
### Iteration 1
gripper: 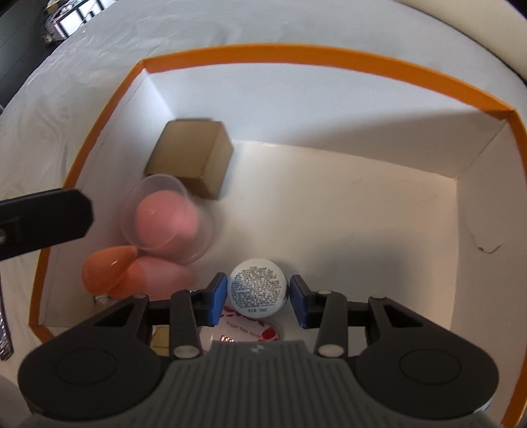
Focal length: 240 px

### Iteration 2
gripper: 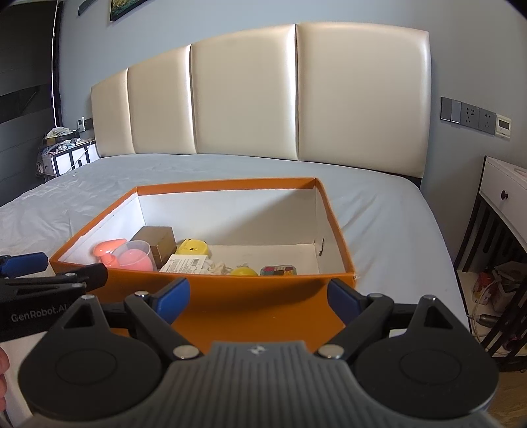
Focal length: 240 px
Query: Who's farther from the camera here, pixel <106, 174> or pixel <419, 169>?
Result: Pixel <106, 174>.
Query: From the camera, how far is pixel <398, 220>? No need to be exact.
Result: 423mm.
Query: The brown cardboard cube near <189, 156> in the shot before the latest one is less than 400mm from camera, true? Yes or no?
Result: Yes.
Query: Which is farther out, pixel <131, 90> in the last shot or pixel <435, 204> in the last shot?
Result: Pixel <131, 90> in the last shot.
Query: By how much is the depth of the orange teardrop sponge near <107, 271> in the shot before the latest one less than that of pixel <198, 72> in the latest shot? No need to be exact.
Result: 743mm.
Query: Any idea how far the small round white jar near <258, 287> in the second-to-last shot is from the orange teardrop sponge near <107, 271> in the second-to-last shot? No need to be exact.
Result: 90mm.
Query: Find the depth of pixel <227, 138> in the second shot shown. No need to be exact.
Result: 941mm.
